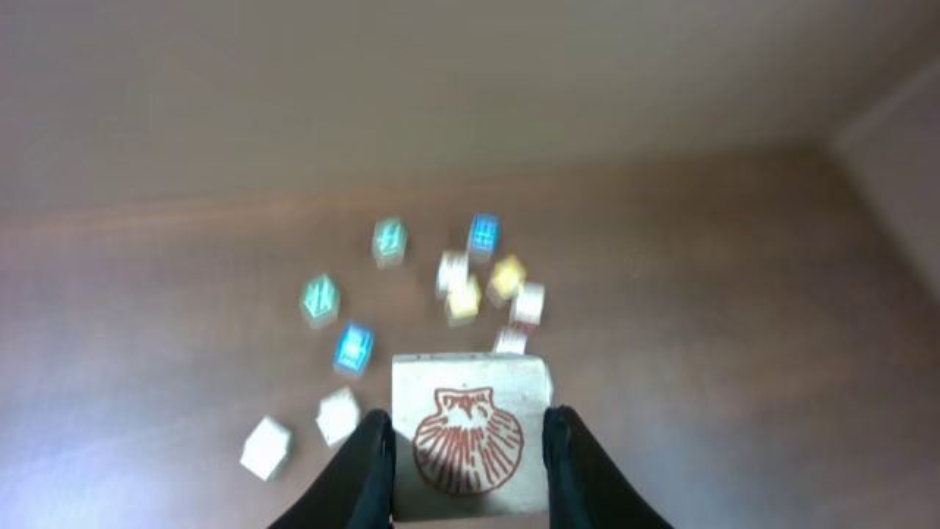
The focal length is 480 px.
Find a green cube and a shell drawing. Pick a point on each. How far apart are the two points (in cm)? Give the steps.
Green cube: at (320, 294), depth ≈ 46.2 cm
Shell drawing: at (467, 443), depth ≈ 9.5 cm
Difference in the image plane ≈ 14.6 cm
Depth difference = 46.2 - 9.5 = 36.7 cm
Distance = √(difference in the image plane² + depth difference²) = √(14.6² + 36.7²) = 39.5 cm
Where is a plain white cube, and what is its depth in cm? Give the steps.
Location: (266, 450)
Opposite edges: (249, 435), (283, 461)
Apparent size = √((283 - 249)² + (461 - 435)²) = 43 px
Real size ≈ 3.7 cm
Depth = focal length · real size / apparent size = 480 · 3.7 / 43 = 41.3 cm
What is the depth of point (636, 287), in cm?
53.1
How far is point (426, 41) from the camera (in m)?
0.385
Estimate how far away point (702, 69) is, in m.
0.493
